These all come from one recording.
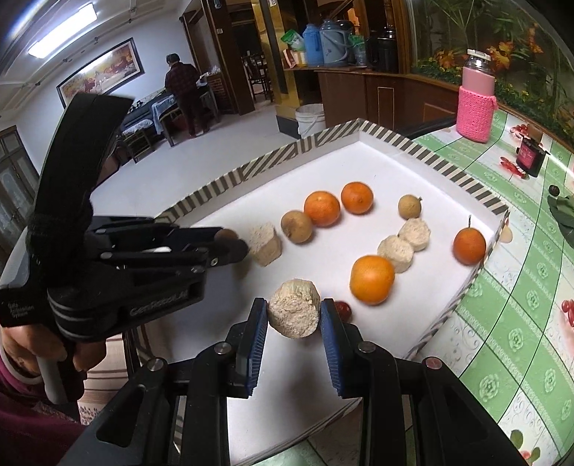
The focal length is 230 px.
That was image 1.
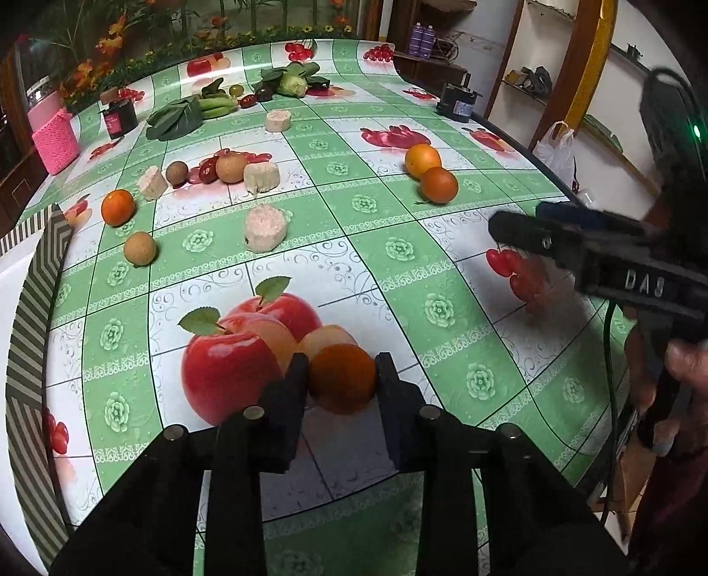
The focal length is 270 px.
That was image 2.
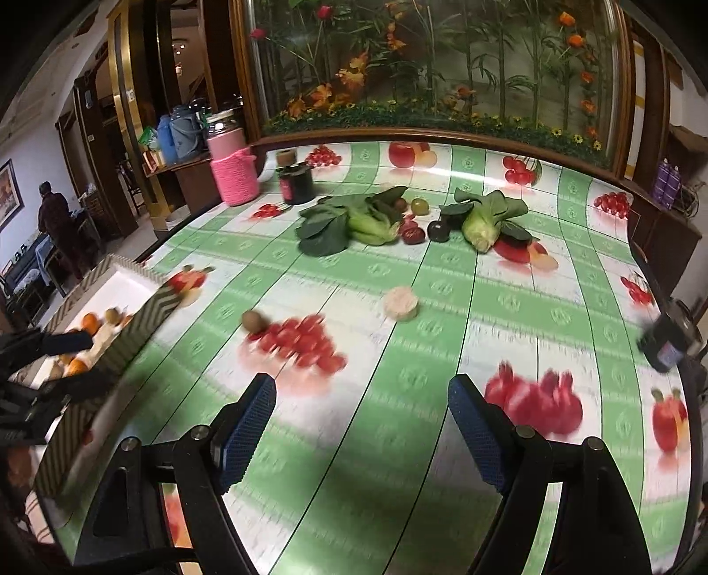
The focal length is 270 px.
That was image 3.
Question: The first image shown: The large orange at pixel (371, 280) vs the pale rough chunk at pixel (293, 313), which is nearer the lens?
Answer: pale rough chunk

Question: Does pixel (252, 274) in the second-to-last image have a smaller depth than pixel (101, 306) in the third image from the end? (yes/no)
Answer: No.

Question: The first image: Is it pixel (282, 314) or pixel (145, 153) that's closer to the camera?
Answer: pixel (282, 314)

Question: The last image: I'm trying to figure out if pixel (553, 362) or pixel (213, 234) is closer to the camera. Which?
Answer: pixel (553, 362)

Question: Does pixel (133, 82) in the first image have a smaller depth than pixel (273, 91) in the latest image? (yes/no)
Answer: No.

